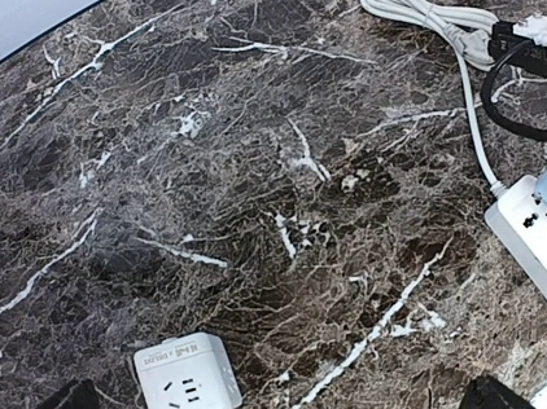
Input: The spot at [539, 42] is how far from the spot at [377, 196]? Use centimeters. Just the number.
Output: 18.4
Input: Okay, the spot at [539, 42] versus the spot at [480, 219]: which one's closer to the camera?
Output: spot at [539, 42]
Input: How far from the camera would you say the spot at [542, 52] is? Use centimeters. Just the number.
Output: 23.7
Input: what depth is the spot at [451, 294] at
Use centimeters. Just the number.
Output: 33.0
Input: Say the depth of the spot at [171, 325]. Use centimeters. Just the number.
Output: 34.7
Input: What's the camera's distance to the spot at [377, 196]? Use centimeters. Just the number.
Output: 36.6
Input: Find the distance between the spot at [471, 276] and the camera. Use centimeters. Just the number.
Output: 33.2
